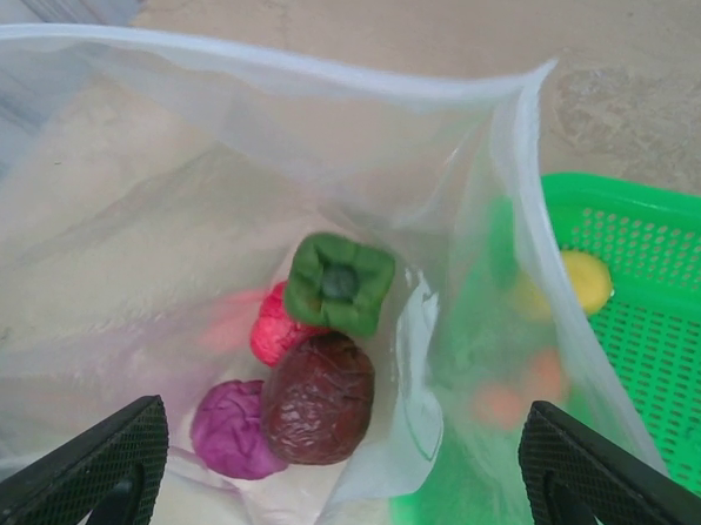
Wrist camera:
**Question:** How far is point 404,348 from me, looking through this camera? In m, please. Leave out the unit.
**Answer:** 0.364

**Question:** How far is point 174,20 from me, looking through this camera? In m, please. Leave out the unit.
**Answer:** 0.514

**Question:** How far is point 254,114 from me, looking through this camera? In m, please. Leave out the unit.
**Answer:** 0.459

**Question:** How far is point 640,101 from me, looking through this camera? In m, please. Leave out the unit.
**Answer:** 0.393

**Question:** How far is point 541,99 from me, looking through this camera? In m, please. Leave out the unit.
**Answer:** 0.409

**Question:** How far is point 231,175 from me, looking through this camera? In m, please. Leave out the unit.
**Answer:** 0.449

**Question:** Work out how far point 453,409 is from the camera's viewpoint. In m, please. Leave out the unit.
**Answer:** 0.350

